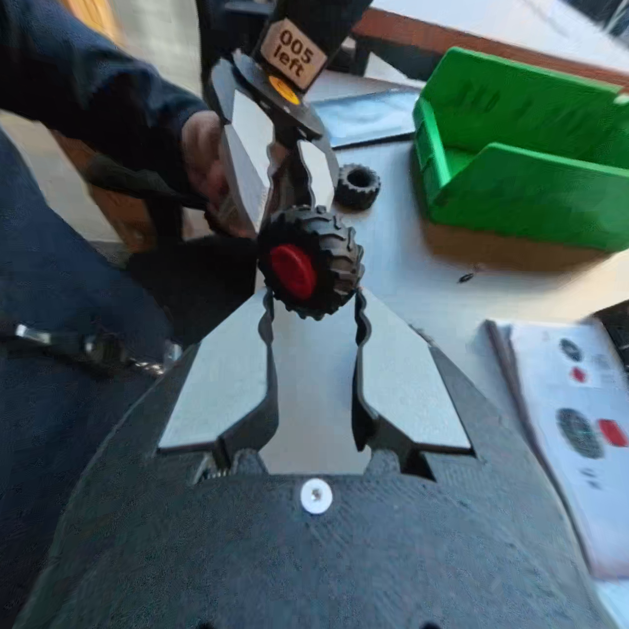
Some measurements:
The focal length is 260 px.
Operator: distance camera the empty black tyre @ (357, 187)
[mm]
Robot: 332
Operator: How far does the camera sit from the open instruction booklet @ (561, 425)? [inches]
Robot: 8.8
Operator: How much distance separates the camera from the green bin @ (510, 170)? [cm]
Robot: 25.7
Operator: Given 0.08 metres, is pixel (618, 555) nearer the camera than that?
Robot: No.
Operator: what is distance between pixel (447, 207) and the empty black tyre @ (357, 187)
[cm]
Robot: 11.0
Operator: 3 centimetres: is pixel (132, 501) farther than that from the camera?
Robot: Yes.
